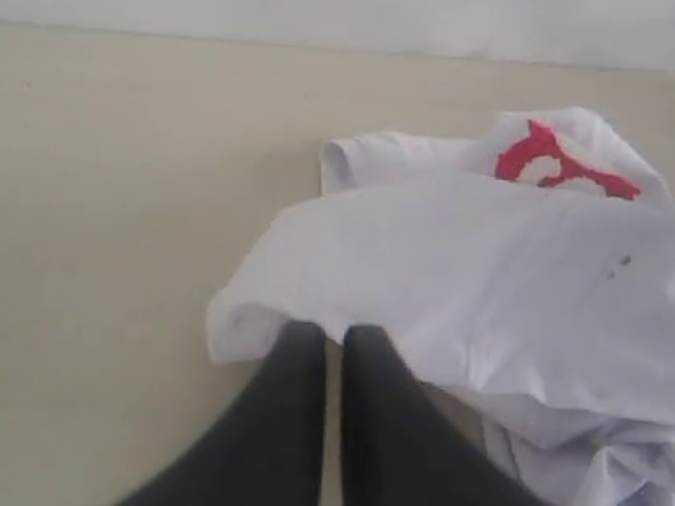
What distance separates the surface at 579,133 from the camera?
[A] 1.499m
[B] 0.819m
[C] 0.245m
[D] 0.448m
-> [D] 0.448m
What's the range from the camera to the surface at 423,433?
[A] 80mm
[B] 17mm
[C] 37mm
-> [A] 80mm
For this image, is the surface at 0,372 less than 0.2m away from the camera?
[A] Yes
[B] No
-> [B] No
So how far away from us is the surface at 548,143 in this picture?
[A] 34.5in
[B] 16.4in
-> [B] 16.4in
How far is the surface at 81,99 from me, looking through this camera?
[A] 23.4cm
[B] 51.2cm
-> [B] 51.2cm
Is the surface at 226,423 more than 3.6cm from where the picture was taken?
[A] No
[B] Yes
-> [B] Yes
